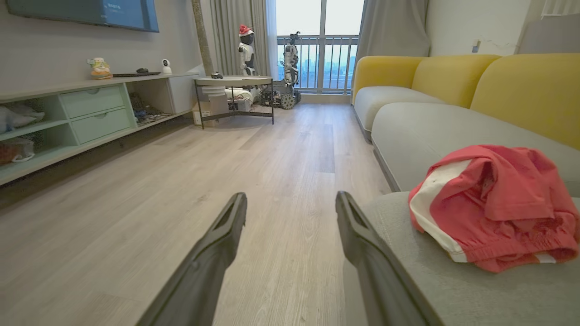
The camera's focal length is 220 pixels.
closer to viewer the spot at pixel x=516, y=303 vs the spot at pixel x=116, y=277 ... The spot at pixel x=516, y=303
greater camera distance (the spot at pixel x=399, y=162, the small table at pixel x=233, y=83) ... The small table at pixel x=233, y=83
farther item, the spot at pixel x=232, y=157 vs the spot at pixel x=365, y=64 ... The spot at pixel x=365, y=64
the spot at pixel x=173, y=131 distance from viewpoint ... 2.20 m
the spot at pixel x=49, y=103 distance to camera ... 1.19 m
